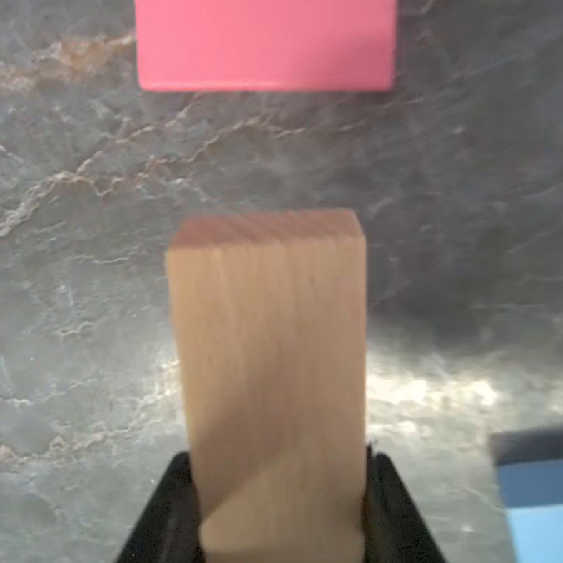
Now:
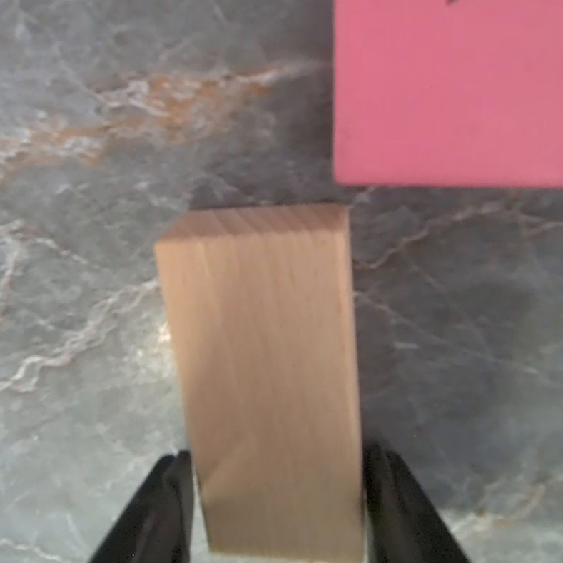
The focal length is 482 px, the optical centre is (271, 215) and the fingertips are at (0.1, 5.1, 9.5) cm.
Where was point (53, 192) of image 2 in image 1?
[5, 113]
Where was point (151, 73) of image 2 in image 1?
[63, 38]
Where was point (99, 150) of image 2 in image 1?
[33, 86]
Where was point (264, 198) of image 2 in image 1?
[125, 116]
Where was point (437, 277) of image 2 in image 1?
[226, 168]
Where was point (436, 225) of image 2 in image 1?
[223, 133]
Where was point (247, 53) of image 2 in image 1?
[115, 26]
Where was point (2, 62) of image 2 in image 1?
out of view
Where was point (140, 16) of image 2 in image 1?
[58, 5]
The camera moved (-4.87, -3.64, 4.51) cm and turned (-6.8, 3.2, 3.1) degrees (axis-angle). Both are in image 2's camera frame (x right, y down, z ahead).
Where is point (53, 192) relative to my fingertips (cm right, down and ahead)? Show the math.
In image 1: (5, 113)
Lens distortion: small
Corrected for the turn = (5, 113) rotated by (6.8, -3.2, -3.1) degrees = (-48, 63)
Disparity in y = 63 − 192 = -129 px
Pixels from centre = 63 − 215 = -152 px
Depth = (focal length × move down − pixels from centre × move ahead) ÷ disparity = (482 × (-3.64) − (-152) × 4.51) ÷ (-129) = (-1754.48 − (-685.52)) ÷ (-129) = -1068.96 ÷ (-129) = 8.3 cm
Right of the camera = (x − centre x) × depth ÷ focal length = (53 − 271) × 8.3 ÷ 482 = -3.8 cm
Down from the camera = (y − centre y) × depth ÷ focal length = (192 − 215) × 8.3 ÷ 482 = -0.4 cm
From the fingertips = (right, down, depth) − fingertips = (-3.8, -0.4, 8.3) − (0.1, 5.1, 9.5) = (-3.9, -5.5, -1.2) cm
Between the fingers? no
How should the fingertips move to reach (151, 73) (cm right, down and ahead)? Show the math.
In image 1: (63, 38)
Lens distortion: small
Corrected for the turn = (63, 38) rotated by (6.8, -3.2, -3.1) degrees = (6, -23)
Disparity in x = 6 − 151 = -145 px
Pixels from centre = 6 − 271 = -265 px
Depth = (focal length × move right − pixels from centre × move ahead) ÷ disparity = (482 × (-4.87) − (-265) × 4.51) ÷ (-145) = (-2347.34 − (-1195.15)) ÷ (-145) = -1152.19 ÷ (-145) = 7.9 cm
Right of the camera = (x − centre x) × depth ÷ focal length = (151 − 271) × 7.9 ÷ 482 = -2.0 cm
Down from the camera = (y − centre y) × depth ÷ focal length = (73 − 215) × 7.9 ÷ 482 = -2.3 cm
From the fingertips = (right, down, depth) − fingertips = (-2.0, -2.3, 7.9) − (0.1, 5.1, 9.5) = (-2.1, -7.4, -1.6) cm
Between the fingers? no
